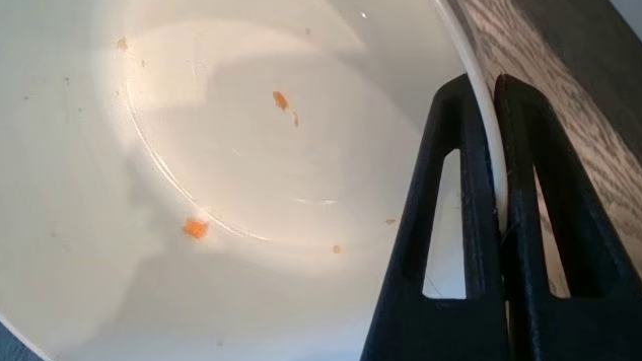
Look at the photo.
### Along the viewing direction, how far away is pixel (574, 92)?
63.6 cm

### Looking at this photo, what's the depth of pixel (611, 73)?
62.8 cm

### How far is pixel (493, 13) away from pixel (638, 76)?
16.4 cm

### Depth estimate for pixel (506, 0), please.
65.1 cm

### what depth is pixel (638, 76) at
62.2 cm

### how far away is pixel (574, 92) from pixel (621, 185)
10.5 cm

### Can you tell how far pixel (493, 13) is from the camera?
65.5 cm

